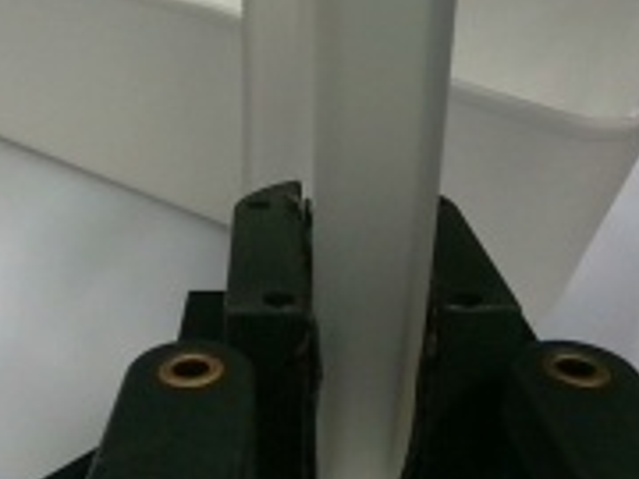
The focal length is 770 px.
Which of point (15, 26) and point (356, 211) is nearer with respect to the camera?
point (356, 211)

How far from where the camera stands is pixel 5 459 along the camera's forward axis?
21.4 cm

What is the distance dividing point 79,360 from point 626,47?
0.659ft

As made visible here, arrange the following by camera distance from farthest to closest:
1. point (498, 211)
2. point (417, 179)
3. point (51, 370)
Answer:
point (51, 370)
point (498, 211)
point (417, 179)

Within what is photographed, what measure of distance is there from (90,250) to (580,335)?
0.17 meters

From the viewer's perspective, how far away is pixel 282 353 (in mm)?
78

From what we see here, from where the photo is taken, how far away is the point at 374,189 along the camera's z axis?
6.7cm

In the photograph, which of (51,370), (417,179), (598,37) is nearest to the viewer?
(417,179)

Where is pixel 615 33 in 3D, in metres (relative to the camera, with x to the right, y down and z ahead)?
(0.096, -0.067, 0.256)

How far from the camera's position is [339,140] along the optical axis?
64 millimetres

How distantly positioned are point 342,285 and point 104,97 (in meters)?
0.20

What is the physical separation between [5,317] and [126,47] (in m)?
0.10

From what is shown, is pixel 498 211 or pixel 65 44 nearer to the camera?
pixel 498 211

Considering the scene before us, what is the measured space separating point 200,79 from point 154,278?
74 millimetres

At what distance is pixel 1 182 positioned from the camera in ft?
0.93

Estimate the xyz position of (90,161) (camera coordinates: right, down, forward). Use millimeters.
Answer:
(-84, -29, 277)

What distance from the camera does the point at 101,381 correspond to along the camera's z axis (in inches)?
9.14

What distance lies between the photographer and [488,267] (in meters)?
0.09

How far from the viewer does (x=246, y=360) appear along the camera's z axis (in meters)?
0.07

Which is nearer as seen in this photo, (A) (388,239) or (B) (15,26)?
(A) (388,239)

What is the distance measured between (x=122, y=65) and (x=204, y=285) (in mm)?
77

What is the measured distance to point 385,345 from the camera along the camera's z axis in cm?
7.4

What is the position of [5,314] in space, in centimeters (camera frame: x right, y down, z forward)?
(-10.3, 2.4, 24.6)
